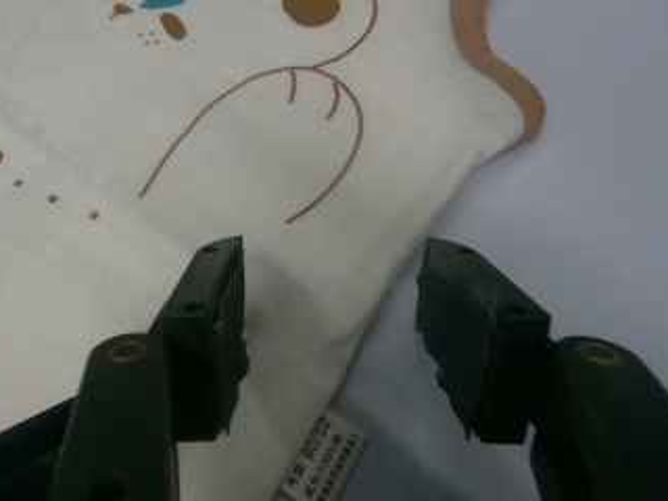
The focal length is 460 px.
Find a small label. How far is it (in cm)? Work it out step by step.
Position in the image: (324, 460)
Edge pixels: (302, 449), (348, 475)
Span in pixels = sqrt((348 - 302)^2 + (475 - 449)^2) = 53 px
True span: about 1.1 cm
Depth = focal length * true span / span in pixels = 460 * 1.1 / 53 = 9.5 cm
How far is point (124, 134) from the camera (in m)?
0.14
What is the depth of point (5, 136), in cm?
13.9
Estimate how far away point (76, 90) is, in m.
0.15
